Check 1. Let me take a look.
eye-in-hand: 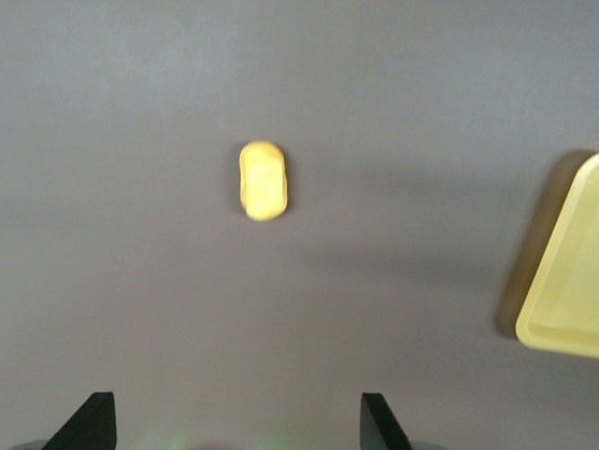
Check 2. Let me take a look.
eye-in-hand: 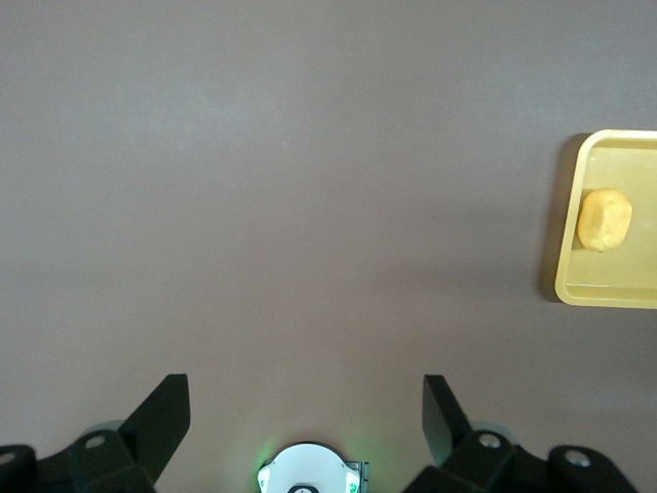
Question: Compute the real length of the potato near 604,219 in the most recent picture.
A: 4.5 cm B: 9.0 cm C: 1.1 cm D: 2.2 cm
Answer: B: 9.0 cm

